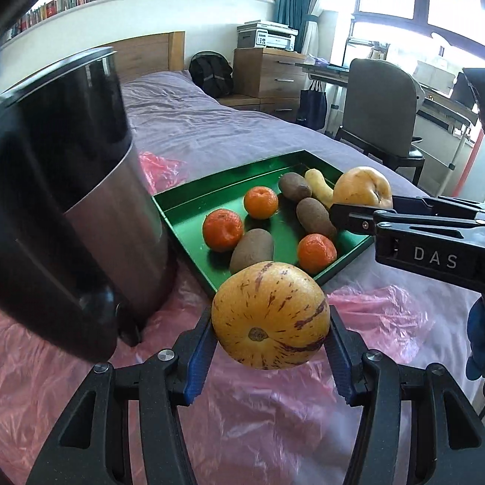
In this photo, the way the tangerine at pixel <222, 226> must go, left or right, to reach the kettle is left.
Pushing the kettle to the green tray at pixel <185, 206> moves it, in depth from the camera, farther
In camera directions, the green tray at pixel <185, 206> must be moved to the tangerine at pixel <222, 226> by 7.1 centimeters to the right, 3.9 centimeters down and 7.2 centimeters back.
